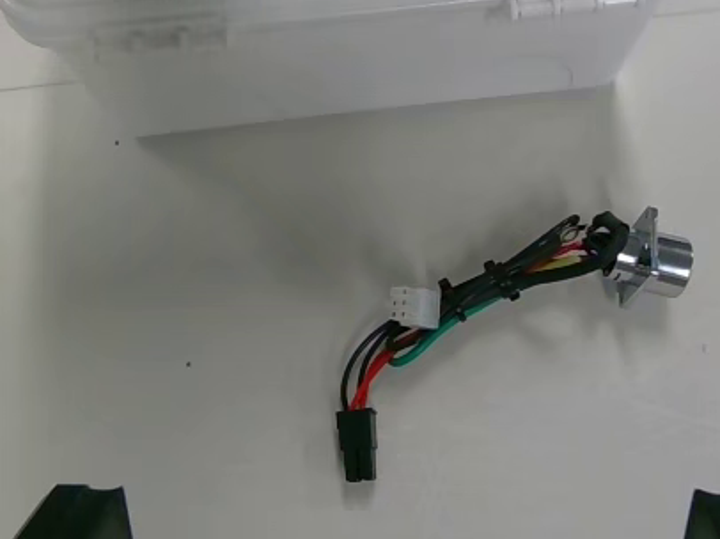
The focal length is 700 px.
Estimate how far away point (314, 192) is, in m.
0.320
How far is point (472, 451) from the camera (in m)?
0.275
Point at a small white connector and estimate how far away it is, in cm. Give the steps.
Location: (417, 305)
Opposite edges: (414, 288), (414, 328)
Size in pixels = 328 - 288 = 40 px
True size ≈ 1.5 cm
Distance = focal length × true size / size in pixels = 700 × 1.5 / 40 = 26.2 cm
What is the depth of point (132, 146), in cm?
32.7
